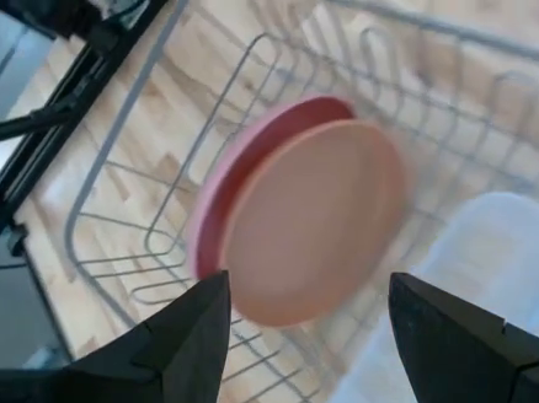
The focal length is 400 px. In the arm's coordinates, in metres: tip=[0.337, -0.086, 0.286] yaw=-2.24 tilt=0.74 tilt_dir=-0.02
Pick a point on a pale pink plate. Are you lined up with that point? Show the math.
Pale pink plate: at (228, 184)
Going straight down, the gripper lands at: (444, 302)
Error right in the picture ≈ -0.101 m
Error up in the picture ≈ 0.073 m
Picture right, in the arm's axes = (cos(yaw), sin(yaw)) = (cos(-2.24), sin(-2.24)) = (-0.620, -0.784)
Picture up, in the arm's axes = (-sin(yaw), cos(yaw)) = (0.784, -0.620)
Move = error right · picture right + error up · picture up = -0.101 · (-0.620, -0.784) + 0.073 · (0.784, -0.620) = (0.120, 0.034) m
Goal = tip + move = (0.337, -0.086) + (0.120, 0.034) = (0.457, -0.052) m
Distance to move = √(0.120² + 0.034²) = 0.125 m
Lined up (within 0.02 m)? 0.125 ≥ 0.02, so no
